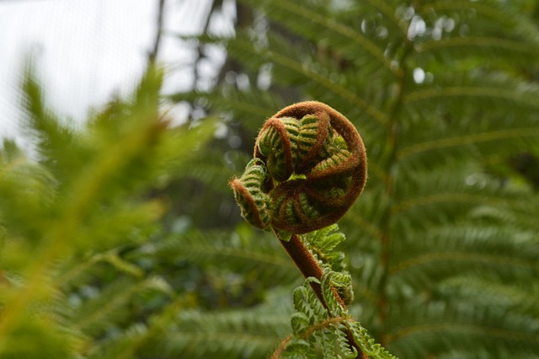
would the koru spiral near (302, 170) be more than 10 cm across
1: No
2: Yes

1

